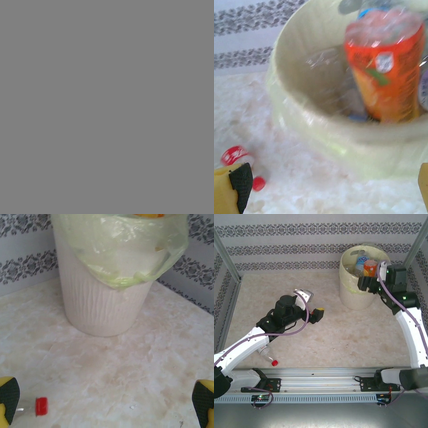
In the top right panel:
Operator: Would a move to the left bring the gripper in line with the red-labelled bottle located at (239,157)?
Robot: Yes.
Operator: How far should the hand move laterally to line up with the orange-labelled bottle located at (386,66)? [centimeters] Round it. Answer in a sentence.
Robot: The horizontal offset in the image from the tool tip to the orange-labelled bottle located at (386,66) is 4 centimeters right.
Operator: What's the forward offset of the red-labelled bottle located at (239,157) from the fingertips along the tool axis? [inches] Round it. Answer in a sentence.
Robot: In the gripper's forward direction, the gap from the tips to the red-labelled bottle located at (239,157) measures 11 inches.
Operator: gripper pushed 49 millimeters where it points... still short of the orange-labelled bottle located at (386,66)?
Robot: Yes.
